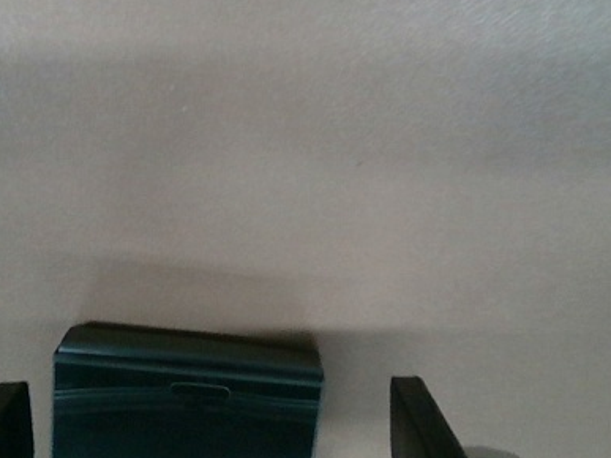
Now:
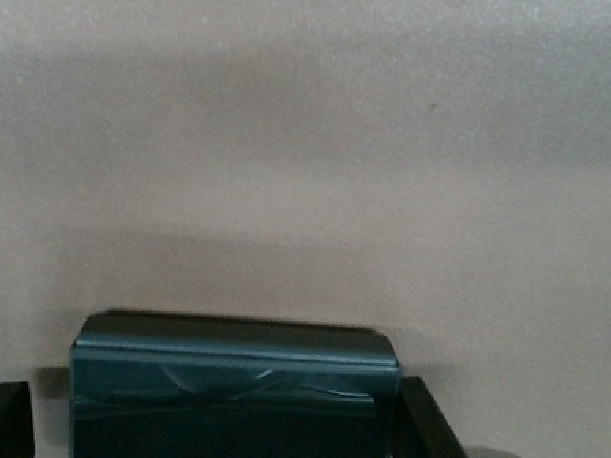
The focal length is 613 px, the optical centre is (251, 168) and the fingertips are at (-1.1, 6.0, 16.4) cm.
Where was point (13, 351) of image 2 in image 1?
[0, 354]
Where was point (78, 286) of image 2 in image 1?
[59, 299]
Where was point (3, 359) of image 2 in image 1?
out of view
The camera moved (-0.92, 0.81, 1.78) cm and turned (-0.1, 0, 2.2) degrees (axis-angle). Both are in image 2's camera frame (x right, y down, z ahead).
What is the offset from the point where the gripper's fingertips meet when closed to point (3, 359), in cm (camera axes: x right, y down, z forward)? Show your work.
Same point in image 1: out of view, so can't triangulate
Depth ≈ 14.9 cm
Right of the camera = (x - centre x) * depth / focal length = (3 - 251) * 14.9 / 613 = -6.0 cm
Down from the camera = (y - centre y) * depth / focal length = (359 - 168) * 14.9 / 613 = 4.6 cm
From the fingertips = (right, down, depth) - fingertips = (-6.0, 4.6, 14.9) - (-1.1, 6.0, 16.4) = (-4.9, -1.4, -1.5) cm
Would the fingertips close on that exact spot? maybe
